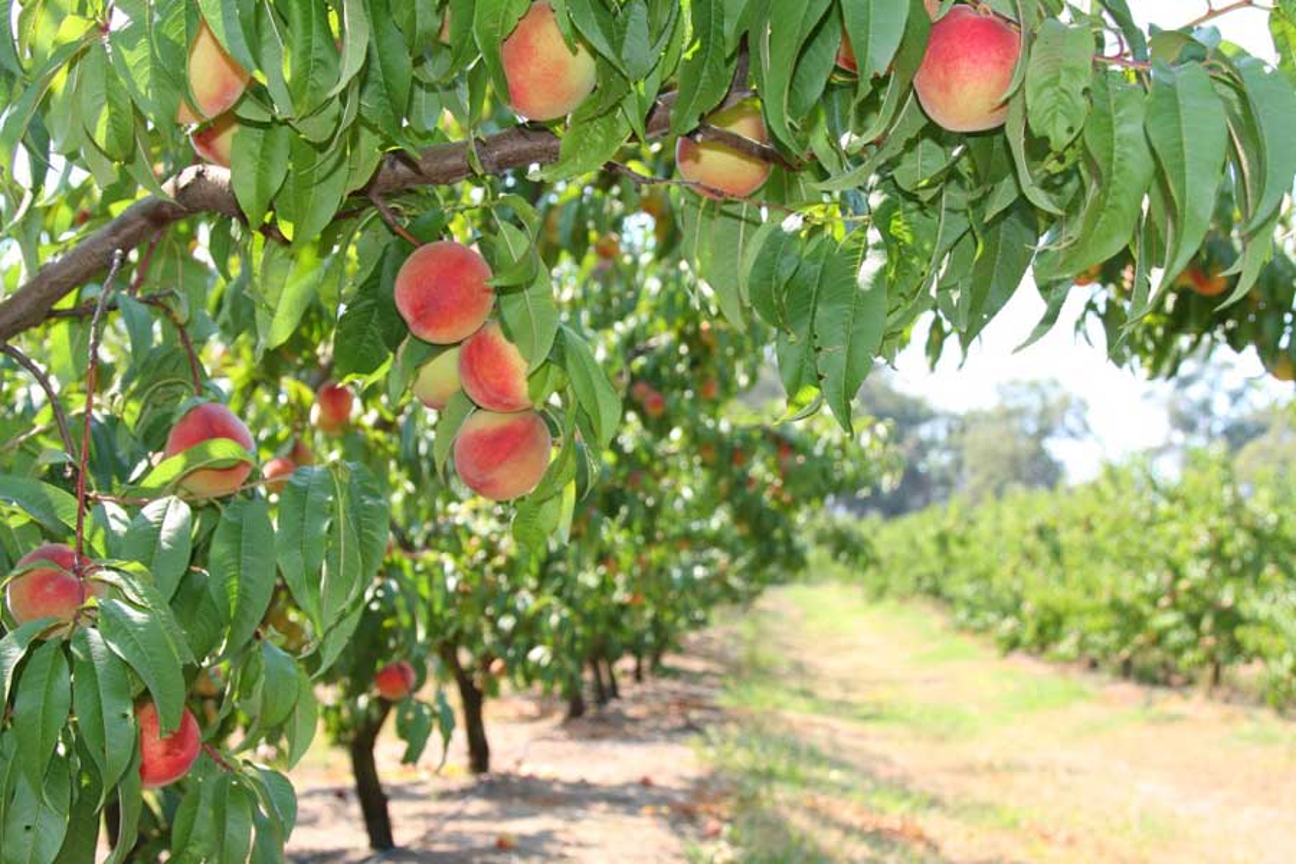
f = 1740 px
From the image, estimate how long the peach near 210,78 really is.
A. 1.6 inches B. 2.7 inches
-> B
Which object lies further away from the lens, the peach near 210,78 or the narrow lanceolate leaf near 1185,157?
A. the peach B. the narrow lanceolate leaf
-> A
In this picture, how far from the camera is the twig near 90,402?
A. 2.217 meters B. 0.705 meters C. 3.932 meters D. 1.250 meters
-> D
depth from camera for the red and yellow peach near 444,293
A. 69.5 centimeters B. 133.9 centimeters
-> B
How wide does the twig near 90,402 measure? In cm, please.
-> 0.4 centimeters.
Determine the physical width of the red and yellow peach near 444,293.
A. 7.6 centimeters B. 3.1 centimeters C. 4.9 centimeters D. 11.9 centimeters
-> A
